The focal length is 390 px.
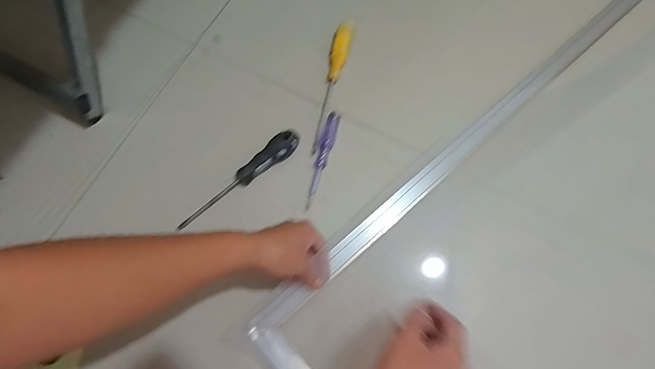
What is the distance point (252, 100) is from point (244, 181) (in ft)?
0.547

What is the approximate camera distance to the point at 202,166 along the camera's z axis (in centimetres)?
63.5

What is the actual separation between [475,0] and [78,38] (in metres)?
0.683

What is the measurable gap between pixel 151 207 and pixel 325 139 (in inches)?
11.67

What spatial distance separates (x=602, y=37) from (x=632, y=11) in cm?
8.4

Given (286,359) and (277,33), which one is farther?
(277,33)

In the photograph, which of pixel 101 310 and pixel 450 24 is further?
pixel 450 24

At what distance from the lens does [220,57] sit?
64.4 cm

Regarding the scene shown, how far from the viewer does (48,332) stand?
0.830 feet

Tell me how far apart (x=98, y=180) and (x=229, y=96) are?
0.239 metres

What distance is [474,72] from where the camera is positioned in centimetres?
75.0

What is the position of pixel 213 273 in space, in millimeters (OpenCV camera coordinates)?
(-102, 80, 348)

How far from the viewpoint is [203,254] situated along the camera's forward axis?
340mm

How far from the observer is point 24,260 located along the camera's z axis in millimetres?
252

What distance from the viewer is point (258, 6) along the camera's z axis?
67.7 cm

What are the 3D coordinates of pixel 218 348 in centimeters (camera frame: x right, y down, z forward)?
(-13.9, 20.9, 49.2)

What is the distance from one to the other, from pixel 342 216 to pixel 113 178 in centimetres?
35.2

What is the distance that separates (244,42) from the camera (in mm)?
658

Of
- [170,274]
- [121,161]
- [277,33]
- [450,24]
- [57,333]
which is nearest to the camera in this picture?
[57,333]

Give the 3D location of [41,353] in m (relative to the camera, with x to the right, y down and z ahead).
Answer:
(-0.190, 0.112, 0.257)

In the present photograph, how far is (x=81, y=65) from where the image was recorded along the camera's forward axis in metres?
0.523

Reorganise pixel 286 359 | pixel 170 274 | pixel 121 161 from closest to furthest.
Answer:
pixel 170 274
pixel 286 359
pixel 121 161

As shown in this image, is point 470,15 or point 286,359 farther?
point 470,15
